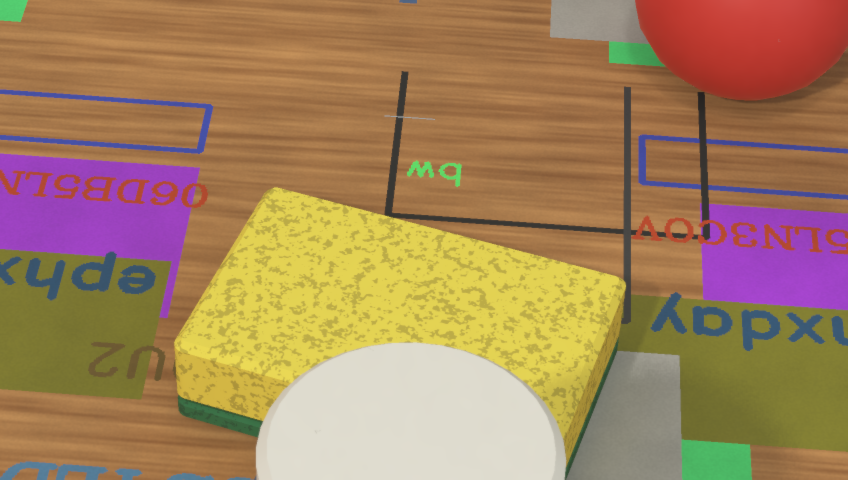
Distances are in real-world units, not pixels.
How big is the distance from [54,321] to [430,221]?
0.112 meters

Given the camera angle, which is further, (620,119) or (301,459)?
(620,119)

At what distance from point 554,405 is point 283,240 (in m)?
0.090

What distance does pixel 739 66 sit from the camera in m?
0.646

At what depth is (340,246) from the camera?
1.921ft

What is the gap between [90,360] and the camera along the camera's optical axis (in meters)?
0.590

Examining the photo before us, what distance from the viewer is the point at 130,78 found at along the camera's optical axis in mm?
677

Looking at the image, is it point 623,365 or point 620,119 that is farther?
point 620,119

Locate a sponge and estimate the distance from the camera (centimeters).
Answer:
(384, 291), 57.4 centimeters

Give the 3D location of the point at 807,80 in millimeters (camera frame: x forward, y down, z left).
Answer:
(658, -48, -115)

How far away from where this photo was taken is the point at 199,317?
22.22 inches

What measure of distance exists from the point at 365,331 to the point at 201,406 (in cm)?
4.8

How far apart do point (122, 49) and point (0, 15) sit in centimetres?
4.3

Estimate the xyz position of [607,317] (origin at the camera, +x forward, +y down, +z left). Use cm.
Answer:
(57.0, 2.0, -4.8)

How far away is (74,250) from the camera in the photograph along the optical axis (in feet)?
2.036

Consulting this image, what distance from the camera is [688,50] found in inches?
25.56

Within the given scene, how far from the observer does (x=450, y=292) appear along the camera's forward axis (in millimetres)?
574

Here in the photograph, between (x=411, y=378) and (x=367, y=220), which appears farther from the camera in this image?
(x=367, y=220)
